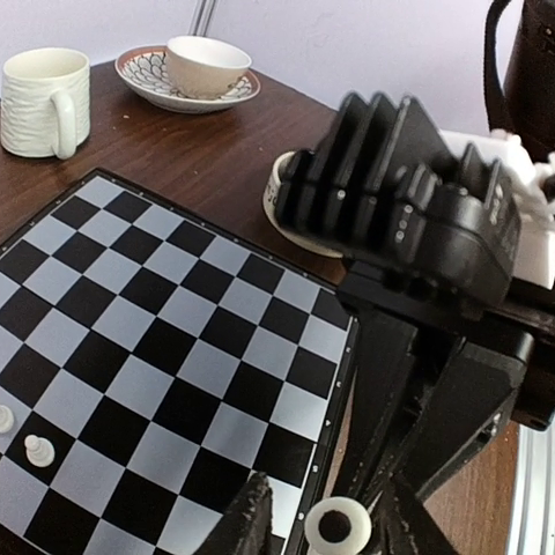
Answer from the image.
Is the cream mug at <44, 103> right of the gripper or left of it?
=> Left.
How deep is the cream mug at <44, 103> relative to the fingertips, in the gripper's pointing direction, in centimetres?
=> ~24.2 cm.
